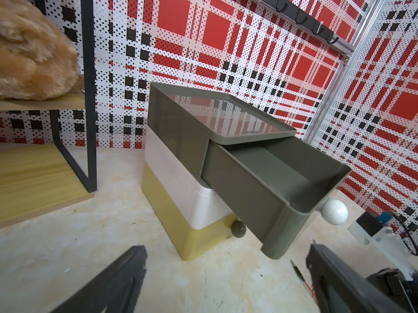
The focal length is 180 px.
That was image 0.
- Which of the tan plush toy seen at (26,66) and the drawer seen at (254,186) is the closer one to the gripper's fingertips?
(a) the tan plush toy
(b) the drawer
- b
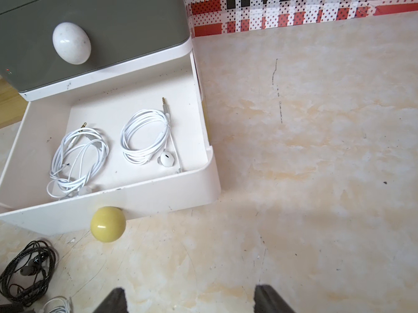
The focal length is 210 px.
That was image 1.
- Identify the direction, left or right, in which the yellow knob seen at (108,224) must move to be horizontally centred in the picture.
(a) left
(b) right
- b
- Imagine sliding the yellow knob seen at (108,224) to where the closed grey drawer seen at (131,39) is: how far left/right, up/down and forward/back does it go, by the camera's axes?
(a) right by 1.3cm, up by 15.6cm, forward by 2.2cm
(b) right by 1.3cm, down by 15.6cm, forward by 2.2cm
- a
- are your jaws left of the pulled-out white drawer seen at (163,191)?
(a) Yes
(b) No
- b
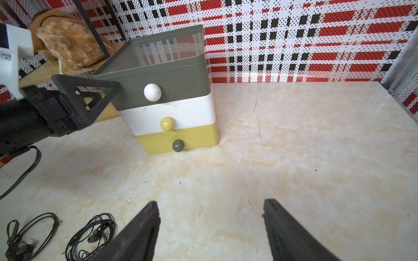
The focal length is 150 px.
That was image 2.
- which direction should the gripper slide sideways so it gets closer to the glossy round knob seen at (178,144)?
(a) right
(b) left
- b
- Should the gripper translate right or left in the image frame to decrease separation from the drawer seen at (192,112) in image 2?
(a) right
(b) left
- b
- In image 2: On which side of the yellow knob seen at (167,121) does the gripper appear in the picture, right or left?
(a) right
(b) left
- a
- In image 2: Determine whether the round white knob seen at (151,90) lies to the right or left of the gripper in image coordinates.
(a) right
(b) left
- b
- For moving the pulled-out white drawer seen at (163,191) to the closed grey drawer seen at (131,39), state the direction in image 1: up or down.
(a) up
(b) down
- a
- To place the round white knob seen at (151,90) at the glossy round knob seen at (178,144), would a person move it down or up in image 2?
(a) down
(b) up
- a
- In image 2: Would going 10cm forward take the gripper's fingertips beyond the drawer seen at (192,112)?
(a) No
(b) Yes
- a
